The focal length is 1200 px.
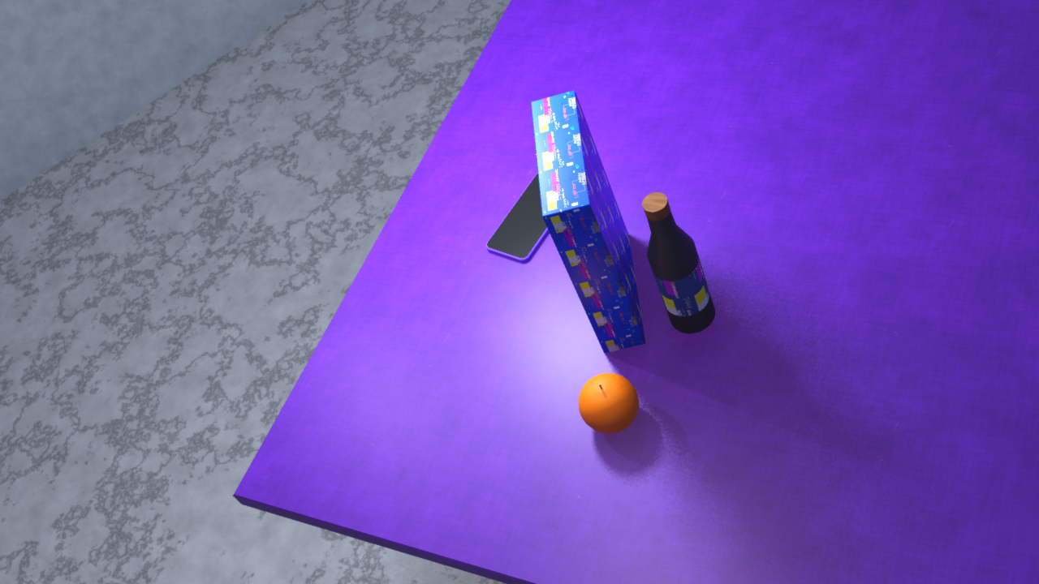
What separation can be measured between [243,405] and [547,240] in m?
1.466

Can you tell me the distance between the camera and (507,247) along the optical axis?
5.680ft

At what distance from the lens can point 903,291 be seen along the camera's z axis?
1496 mm

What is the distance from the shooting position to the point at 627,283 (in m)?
1.523

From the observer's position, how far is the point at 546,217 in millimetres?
1365

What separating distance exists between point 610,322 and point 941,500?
1.466 ft

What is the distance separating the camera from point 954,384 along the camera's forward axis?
4.596 feet

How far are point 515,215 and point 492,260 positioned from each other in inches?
3.16

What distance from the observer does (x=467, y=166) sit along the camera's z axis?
186.9 centimetres

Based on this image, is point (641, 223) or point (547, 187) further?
point (641, 223)

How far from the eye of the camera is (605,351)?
1575 millimetres

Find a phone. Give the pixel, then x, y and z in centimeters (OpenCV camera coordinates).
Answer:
(521,227), at (0.3, -9.4, 174.7)

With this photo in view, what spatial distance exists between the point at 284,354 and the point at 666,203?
1809 millimetres

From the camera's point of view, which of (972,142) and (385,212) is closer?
(972,142)

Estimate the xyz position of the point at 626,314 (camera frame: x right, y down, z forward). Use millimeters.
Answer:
(135, 28, 1515)

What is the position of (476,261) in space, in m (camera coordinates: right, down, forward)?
(-0.062, -0.044, 1.745)

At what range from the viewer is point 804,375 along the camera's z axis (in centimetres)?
146.9

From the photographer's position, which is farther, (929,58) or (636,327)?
(929,58)

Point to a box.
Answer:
(586,221)
